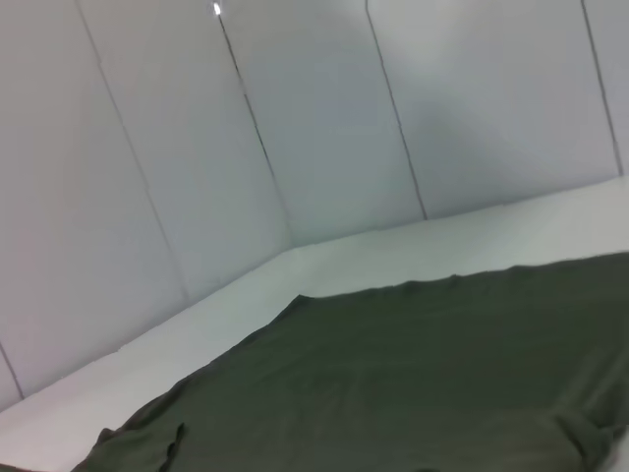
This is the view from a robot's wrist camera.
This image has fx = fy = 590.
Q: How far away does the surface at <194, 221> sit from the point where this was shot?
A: 1330 millimeters
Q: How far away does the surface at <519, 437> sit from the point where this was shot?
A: 408 millimeters
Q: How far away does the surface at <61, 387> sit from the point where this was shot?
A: 957 millimeters
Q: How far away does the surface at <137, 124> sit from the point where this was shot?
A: 1241 millimeters
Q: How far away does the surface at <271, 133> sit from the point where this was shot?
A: 1500 millimeters
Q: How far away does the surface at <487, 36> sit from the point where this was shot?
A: 1144 millimeters
